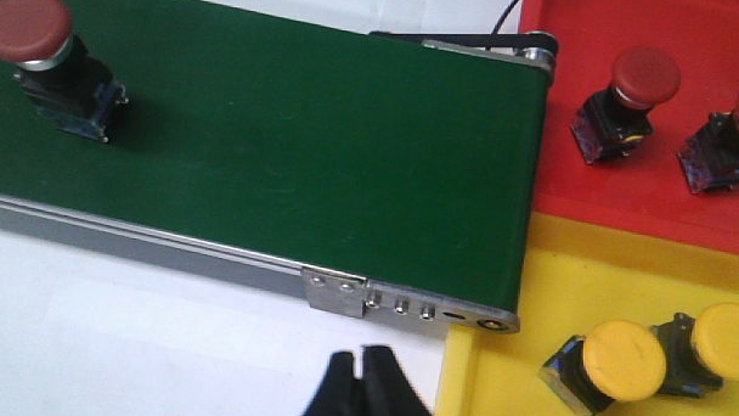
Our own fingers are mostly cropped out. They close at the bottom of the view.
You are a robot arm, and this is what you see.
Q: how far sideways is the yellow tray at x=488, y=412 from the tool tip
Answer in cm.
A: right: 7.1
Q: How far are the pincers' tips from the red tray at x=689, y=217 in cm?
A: 34.6
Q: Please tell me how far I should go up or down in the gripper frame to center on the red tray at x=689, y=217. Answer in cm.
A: down: 5.5
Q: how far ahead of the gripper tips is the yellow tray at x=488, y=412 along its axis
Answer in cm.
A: 18.8
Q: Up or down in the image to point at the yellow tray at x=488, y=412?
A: down
